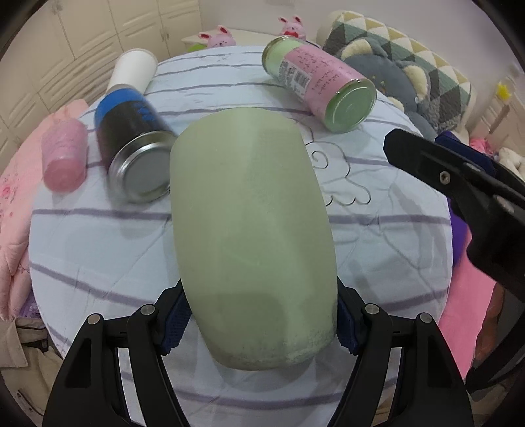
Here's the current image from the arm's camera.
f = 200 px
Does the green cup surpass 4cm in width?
yep

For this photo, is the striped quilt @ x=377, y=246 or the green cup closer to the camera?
green cup

